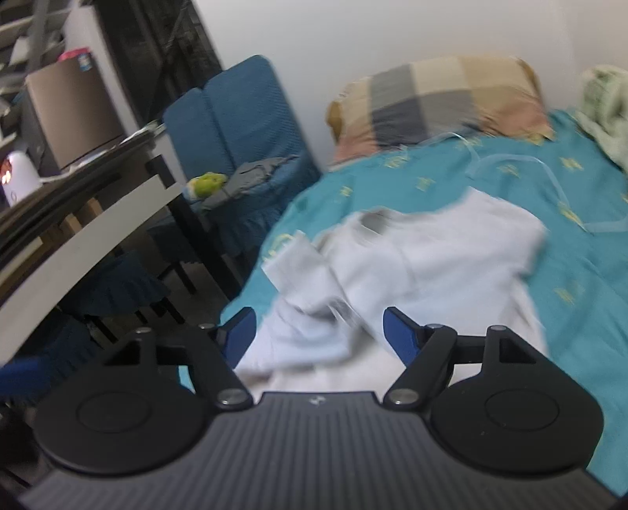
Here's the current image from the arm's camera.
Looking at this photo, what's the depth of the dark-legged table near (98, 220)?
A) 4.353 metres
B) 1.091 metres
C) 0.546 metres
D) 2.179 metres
C
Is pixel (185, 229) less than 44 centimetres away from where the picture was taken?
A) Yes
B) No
B
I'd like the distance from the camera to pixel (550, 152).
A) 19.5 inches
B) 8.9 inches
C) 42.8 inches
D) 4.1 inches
A
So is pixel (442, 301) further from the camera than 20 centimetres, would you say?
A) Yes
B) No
A
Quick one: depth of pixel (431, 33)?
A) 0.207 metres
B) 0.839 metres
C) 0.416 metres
B
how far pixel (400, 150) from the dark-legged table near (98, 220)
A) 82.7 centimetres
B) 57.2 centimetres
A
